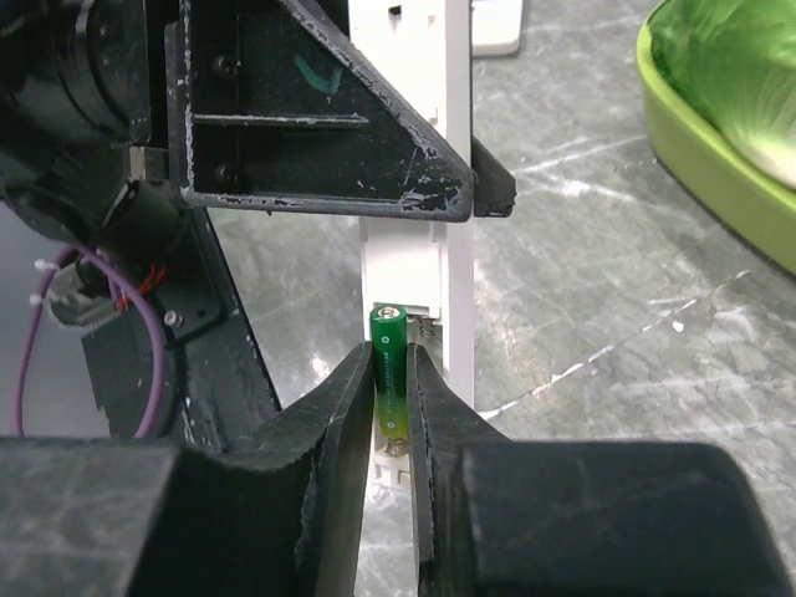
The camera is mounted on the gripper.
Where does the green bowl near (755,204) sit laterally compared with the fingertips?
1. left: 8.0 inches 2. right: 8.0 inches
2. right: 8.0 inches
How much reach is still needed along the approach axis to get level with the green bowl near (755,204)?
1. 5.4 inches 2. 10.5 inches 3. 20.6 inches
1. 5.4 inches
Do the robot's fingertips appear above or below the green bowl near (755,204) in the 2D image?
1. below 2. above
1. below
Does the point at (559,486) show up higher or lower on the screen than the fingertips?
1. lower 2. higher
1. lower
